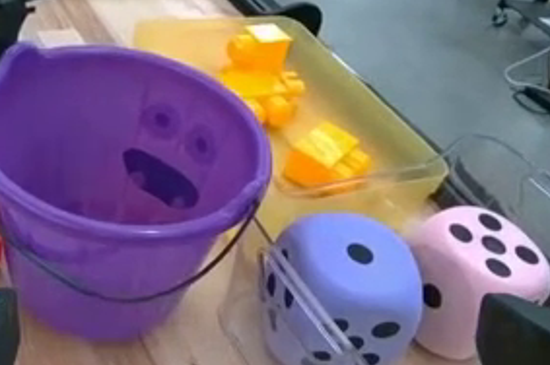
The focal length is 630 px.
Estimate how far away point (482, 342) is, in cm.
10.7
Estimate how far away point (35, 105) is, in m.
0.39
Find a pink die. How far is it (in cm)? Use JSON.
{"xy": [479, 257], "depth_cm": 41.2}
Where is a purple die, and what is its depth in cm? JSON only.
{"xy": [344, 255], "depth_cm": 38.3}
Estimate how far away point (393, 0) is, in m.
3.34
